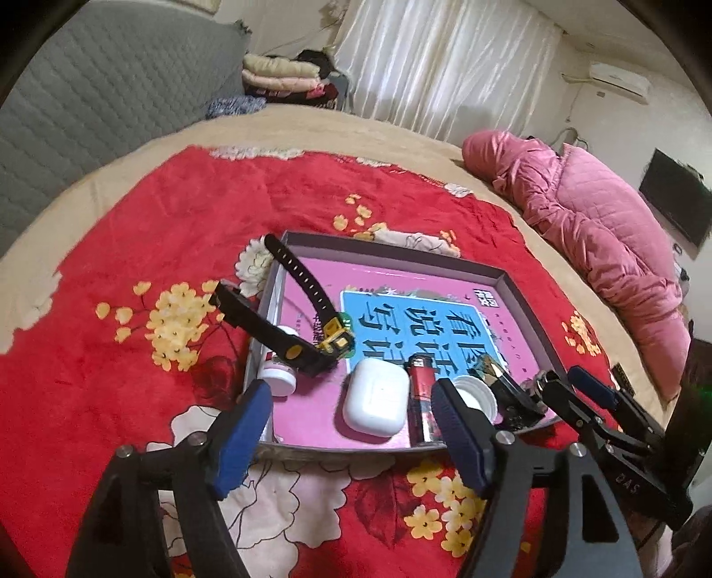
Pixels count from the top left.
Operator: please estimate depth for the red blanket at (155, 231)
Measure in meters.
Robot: about 0.265 meters
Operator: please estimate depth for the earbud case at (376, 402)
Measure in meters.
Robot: about 0.177 meters
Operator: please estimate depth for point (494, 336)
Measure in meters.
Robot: about 0.284 meters
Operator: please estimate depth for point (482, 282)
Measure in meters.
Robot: about 0.353 meters
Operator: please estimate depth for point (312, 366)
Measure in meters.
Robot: about 0.177 meters
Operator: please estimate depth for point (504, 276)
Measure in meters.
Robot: about 0.344 meters
